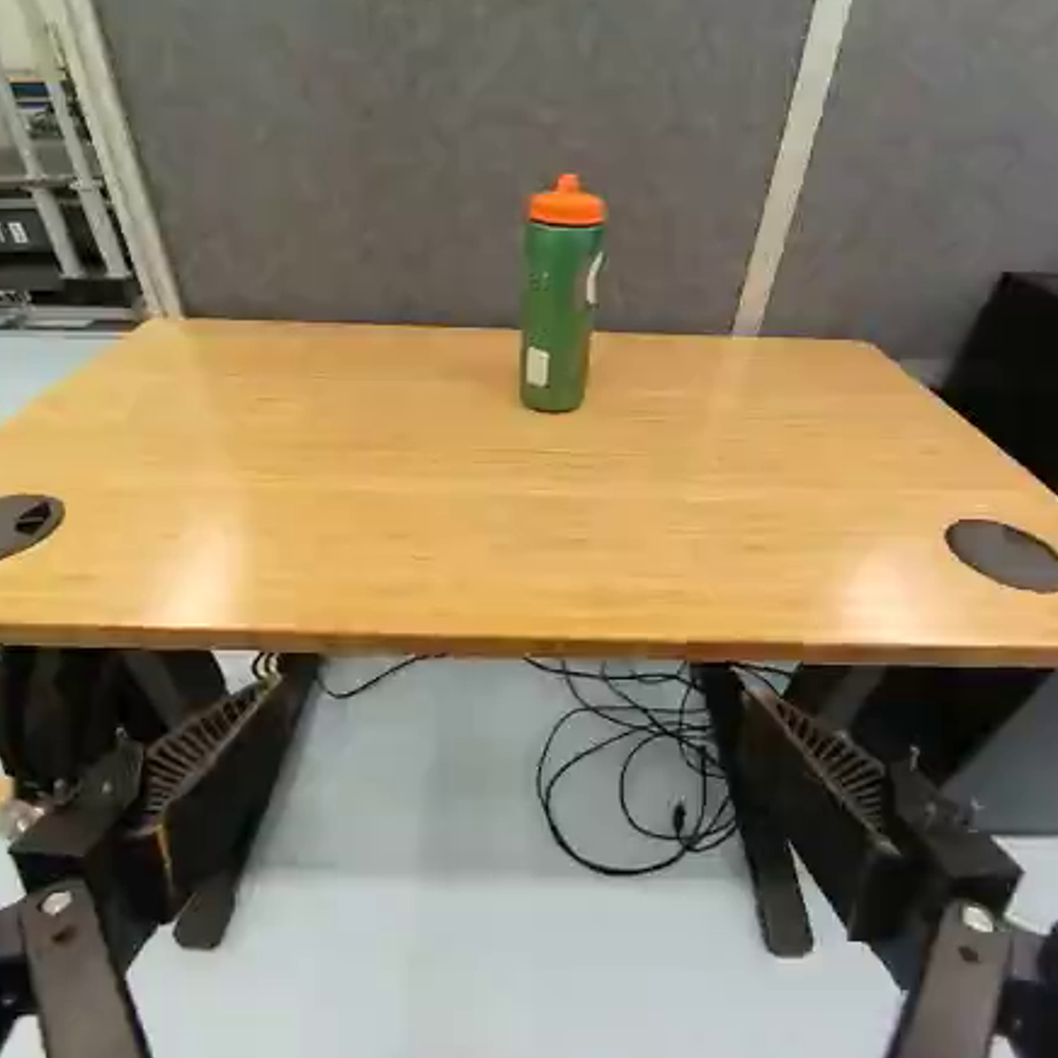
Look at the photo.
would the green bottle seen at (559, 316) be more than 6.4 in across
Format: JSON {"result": false}
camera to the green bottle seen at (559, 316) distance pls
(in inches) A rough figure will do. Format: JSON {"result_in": 22}
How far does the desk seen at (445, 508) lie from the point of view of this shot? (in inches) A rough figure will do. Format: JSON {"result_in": 20}
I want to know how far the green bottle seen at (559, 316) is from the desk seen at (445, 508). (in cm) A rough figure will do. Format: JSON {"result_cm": 23}
